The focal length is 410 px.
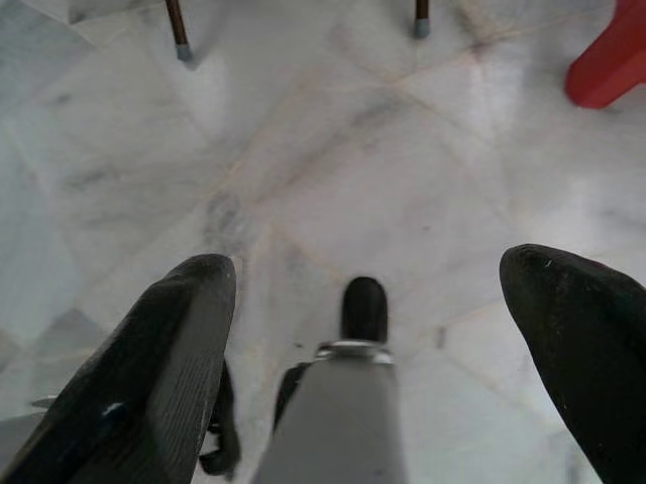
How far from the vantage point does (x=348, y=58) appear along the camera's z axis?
680 millimetres

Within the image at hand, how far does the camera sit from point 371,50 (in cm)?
67.6

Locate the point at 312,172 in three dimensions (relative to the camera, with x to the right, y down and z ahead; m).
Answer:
(-0.016, -0.104, 0.677)

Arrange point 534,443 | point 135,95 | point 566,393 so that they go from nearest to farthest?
point 566,393
point 534,443
point 135,95

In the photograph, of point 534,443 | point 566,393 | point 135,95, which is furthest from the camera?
point 135,95

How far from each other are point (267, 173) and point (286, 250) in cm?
13.3

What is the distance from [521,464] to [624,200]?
1.407 ft

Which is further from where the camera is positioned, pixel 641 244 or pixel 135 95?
pixel 135 95

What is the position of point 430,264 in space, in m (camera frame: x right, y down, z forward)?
(0.171, 0.046, 0.643)

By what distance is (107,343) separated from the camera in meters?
0.063

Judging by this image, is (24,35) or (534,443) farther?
(24,35)

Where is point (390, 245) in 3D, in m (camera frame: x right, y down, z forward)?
(0.109, 0.016, 0.653)

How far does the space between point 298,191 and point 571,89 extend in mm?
448

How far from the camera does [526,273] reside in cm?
8.9

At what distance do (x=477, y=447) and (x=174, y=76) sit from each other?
2.617 feet

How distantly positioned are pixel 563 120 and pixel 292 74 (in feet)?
1.450

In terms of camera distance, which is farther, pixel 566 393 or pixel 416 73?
pixel 416 73

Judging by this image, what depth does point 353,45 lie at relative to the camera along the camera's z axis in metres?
0.680

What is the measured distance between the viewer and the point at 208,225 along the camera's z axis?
27.44 inches

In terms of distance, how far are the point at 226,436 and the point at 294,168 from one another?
448mm

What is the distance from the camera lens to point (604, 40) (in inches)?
21.45

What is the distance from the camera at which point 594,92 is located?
1.925 ft

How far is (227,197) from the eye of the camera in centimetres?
69.5
